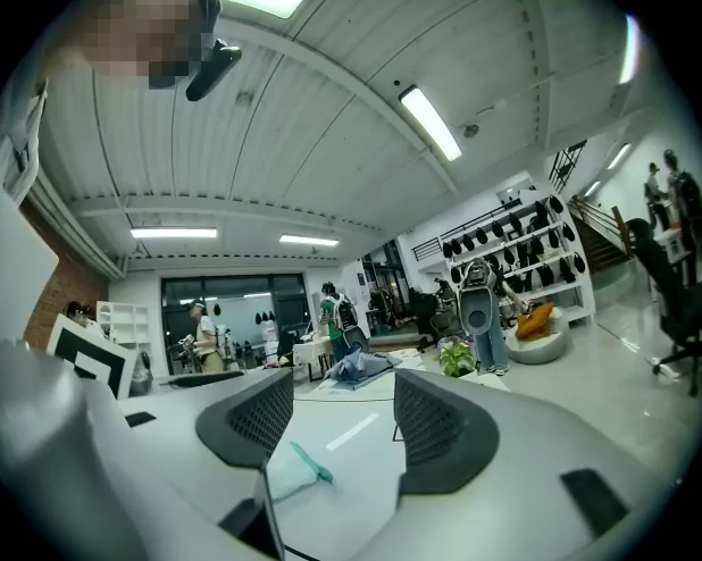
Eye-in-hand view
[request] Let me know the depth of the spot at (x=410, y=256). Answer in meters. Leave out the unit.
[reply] 6.37
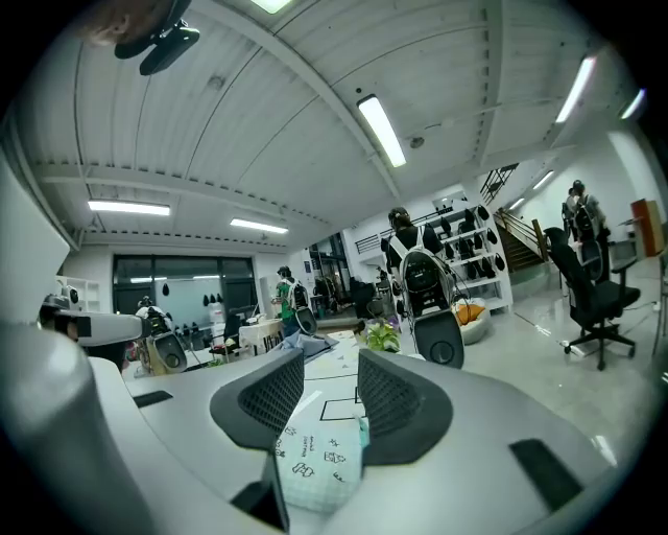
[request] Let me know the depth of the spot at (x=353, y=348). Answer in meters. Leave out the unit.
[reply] 0.96
